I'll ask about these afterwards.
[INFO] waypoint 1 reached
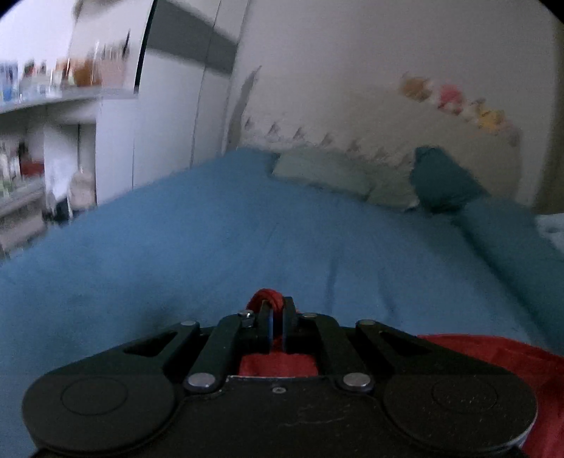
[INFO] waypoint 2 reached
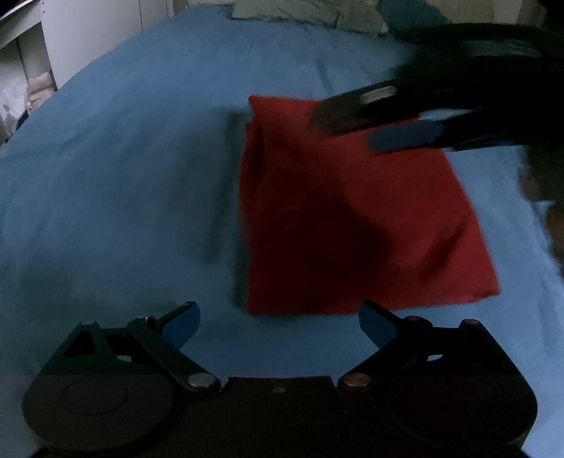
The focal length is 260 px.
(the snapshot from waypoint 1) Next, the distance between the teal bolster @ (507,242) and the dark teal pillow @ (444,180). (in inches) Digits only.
26.7

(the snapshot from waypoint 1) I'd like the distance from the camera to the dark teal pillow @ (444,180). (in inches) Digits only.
47.0

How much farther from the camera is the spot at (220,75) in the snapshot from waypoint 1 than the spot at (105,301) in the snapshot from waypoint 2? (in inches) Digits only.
45.1

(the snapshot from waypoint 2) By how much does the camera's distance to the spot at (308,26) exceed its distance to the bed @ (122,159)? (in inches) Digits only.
19.7

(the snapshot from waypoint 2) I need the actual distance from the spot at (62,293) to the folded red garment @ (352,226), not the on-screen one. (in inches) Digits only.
9.4

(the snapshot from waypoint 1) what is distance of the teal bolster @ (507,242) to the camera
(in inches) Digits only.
24.6

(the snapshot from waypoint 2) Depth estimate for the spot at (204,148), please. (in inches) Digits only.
10.0

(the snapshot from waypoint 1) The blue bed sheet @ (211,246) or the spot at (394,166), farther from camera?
spot at (394,166)

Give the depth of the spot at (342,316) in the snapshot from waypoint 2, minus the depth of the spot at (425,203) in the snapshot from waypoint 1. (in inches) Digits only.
-41.2

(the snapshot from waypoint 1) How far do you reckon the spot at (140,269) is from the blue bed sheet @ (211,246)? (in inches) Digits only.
6.1

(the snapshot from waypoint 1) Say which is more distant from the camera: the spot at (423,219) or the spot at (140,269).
spot at (423,219)

